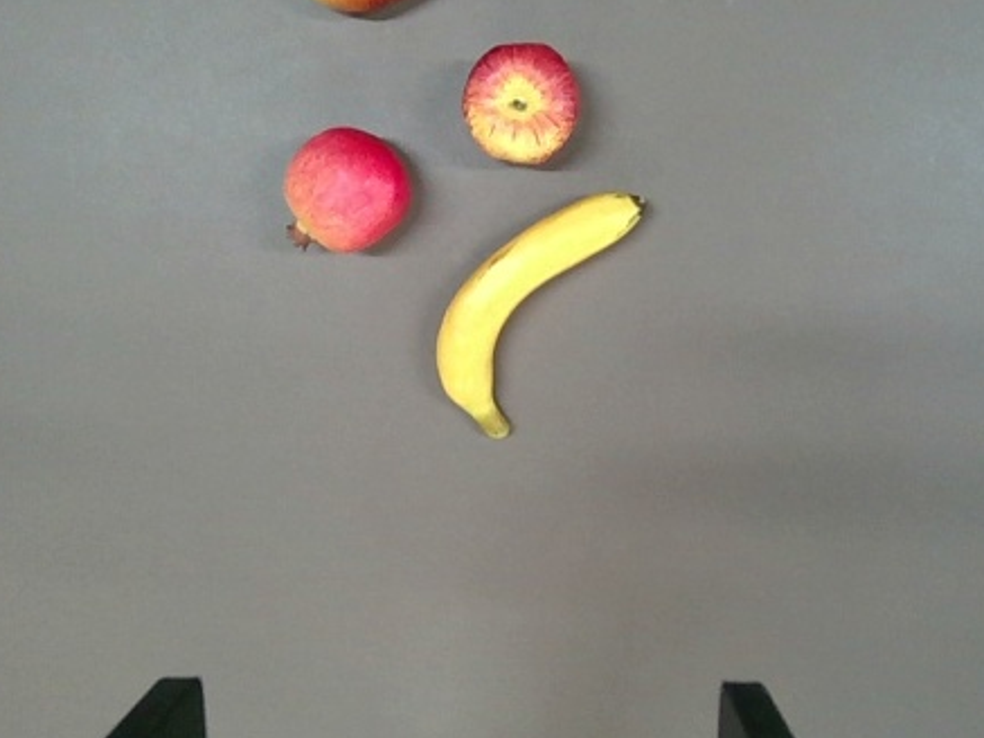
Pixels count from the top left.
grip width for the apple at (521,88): 7 cm
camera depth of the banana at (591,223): 57 cm
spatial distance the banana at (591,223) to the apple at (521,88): 10 cm
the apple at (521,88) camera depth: 53 cm
